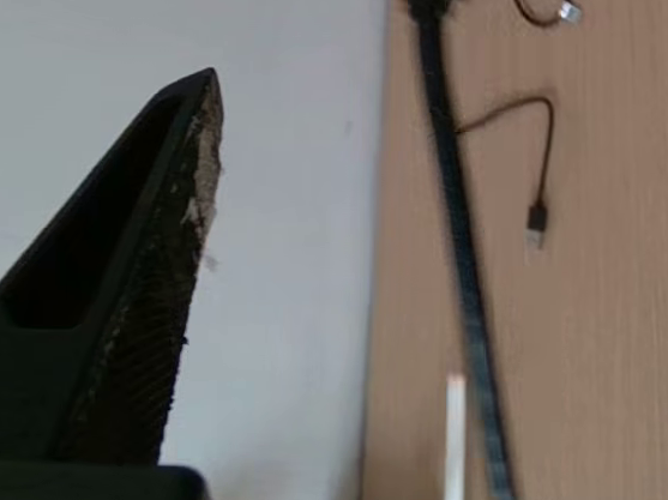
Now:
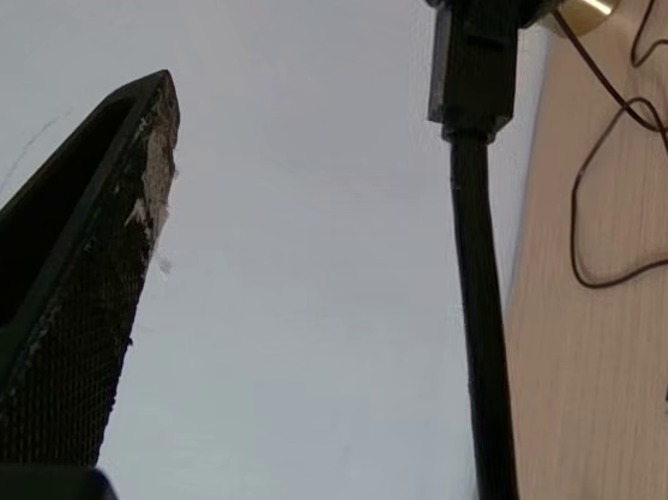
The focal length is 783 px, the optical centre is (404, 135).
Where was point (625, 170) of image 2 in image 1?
[476, 16]
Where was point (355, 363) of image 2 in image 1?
[240, 232]
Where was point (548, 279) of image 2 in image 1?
[413, 127]
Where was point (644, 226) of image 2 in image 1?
[497, 70]
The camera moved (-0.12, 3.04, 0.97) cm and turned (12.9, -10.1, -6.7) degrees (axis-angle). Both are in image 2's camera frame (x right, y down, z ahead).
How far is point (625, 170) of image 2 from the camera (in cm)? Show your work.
Same point in image 1: (476, 16)
Lens distortion: small
Without the rotation = (476, 16) rotated by (-12.9, 10.1, 6.7) degrees = (622, 210)
Disparity in y = 210 - 170 = 40 px
Pixels from centre = 210 - 135 = 75 px
Depth = (focal length · move down - pixels from centre · move ahead) / disparity = (783 · 3.04 - 75 · 0.97) / 40 = (2380.32 - 72.75) / 40 = 2307.57 / 40 = 57.7 cm
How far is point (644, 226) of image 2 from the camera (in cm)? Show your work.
Same point in image 1: (497, 70)
Lens distortion: small
Without the rotation = (497, 70) rotated by (-12.9, 10.1, 6.7) degrees = (640, 268)
Disparity in y = 268 - 226 = 42 px
Pixels from centre = 268 - 135 = 133 px
Depth = (focal length · move down - pixels from centre · move ahead) / disparity = (783 · 3.04 - 133 · 0.97) / 42 = (2380.32 - 129.01) / 42 = 2251.31 / 42 = 53.6 cm
